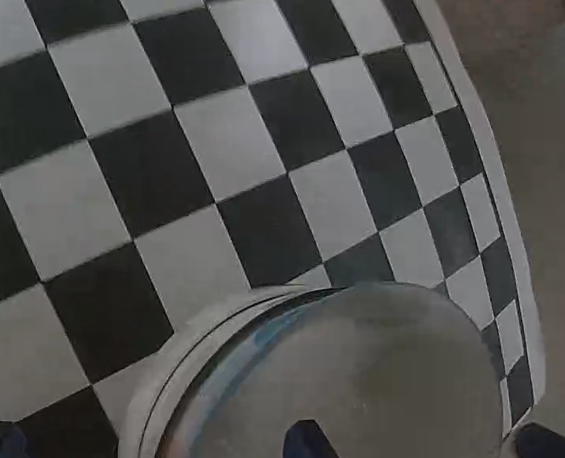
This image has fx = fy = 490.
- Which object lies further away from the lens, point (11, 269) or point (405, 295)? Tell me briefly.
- Point (11, 269).
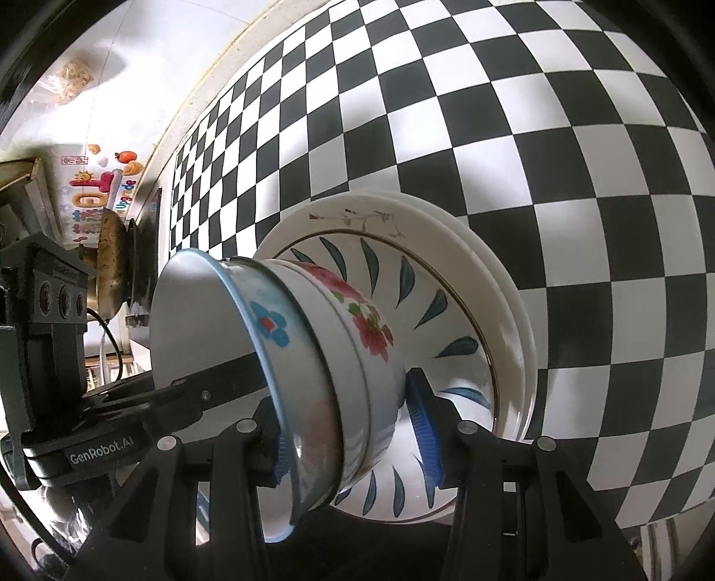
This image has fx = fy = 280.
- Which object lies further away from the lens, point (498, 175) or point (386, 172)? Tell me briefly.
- Point (386, 172).
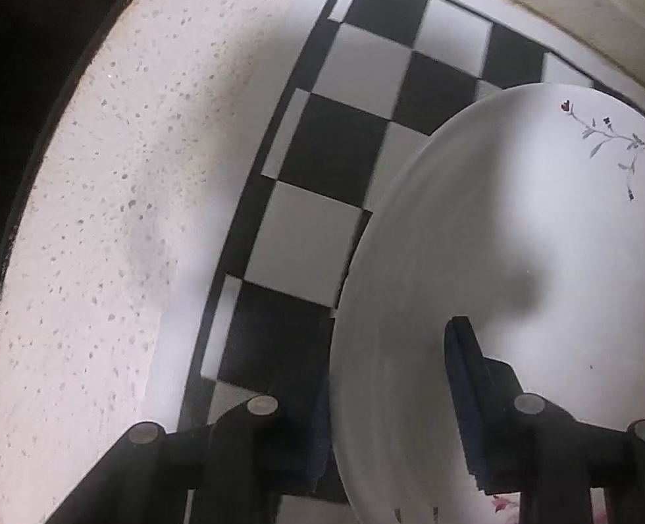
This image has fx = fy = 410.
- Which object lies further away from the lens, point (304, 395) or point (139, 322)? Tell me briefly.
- Point (139, 322).
